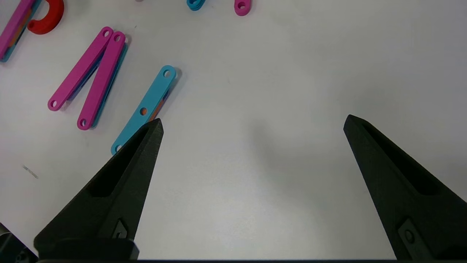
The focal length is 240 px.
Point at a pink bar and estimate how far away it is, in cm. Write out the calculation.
Pixel: (96, 48)
Opposite edges: (50, 110), (111, 28)
Size in the image = √((111 − 50)² + (110 − 28)²) = 102 px
Actual size ≈ 12.9 cm
Depth = focal length × actual size / size in the image = 240 × 12.9 / 102 = 30.4 cm
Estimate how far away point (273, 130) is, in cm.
23.7
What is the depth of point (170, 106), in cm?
27.1
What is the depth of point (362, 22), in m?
0.24
